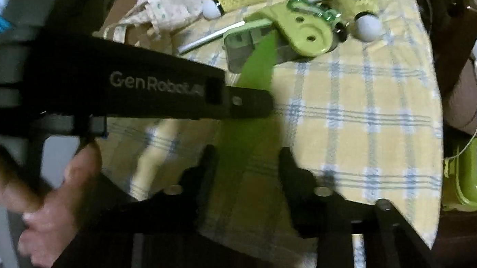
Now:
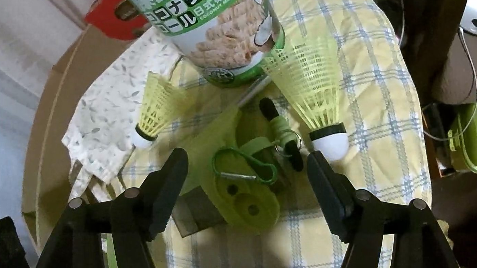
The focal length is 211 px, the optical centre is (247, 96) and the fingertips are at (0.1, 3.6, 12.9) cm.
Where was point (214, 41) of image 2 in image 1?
out of view
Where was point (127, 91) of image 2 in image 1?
out of view
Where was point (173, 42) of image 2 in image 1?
out of view
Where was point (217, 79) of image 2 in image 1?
out of view
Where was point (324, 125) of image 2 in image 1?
[366, 11]
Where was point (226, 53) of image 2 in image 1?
out of view
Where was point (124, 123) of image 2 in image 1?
[196, 1]
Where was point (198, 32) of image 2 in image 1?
out of view
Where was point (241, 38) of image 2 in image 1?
out of view
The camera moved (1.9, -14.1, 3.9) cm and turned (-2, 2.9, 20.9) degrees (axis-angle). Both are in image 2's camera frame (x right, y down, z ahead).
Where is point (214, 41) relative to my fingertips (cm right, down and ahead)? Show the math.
Same point in image 1: out of view, so can't triangulate
Depth ~ 14.8 cm
Right of the camera ~ -2.4 cm
Down from the camera ~ -4.0 cm
From the fingertips = (right, down, depth) - fingertips = (-2.4, -4.0, 14.8) - (0.1, 3.6, 12.9) = (-2.5, -7.6, 1.9) cm
Between the fingers? no
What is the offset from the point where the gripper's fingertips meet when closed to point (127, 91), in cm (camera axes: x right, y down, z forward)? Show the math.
Same point in image 1: out of view, so can't triangulate
Depth ~ 24.6 cm
Right of the camera ~ -15.9 cm
Down from the camera ~ -0.6 cm
From the fingertips = (right, down, depth) - fingertips = (-15.9, -0.6, 24.6) - (0.1, 3.6, 12.9) = (-16.0, -4.2, 11.7) cm
Between the fingers? no
